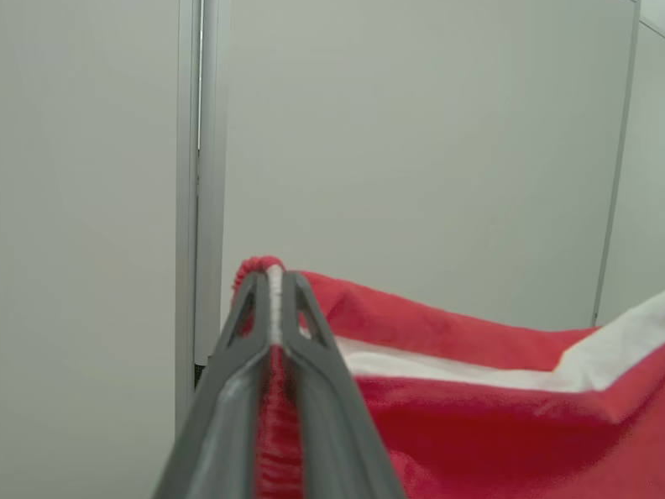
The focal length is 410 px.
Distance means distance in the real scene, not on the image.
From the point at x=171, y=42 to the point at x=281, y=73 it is 161 mm.
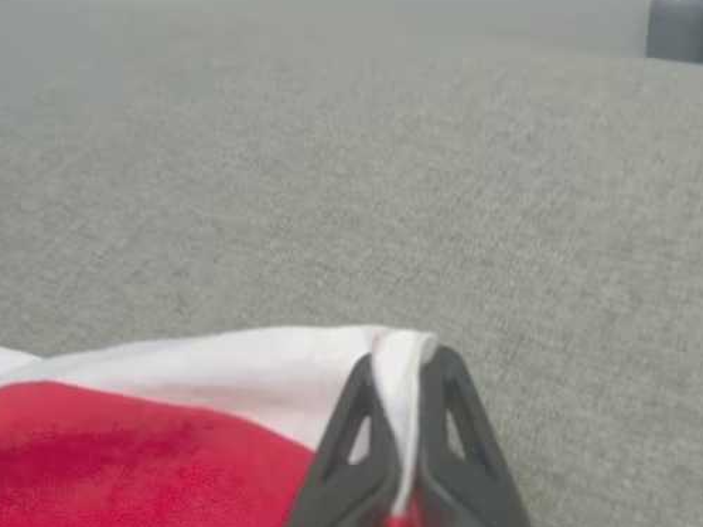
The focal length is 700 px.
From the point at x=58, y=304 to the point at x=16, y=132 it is 109 mm.
